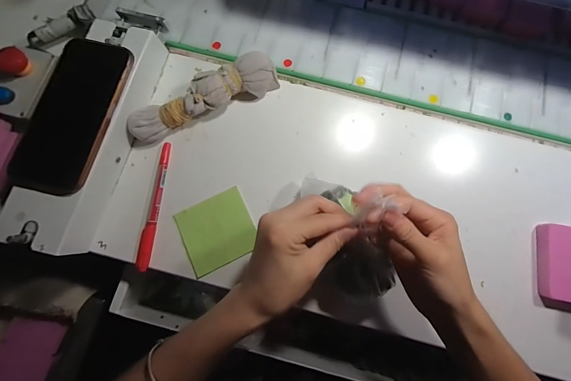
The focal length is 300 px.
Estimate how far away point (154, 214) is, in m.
0.34
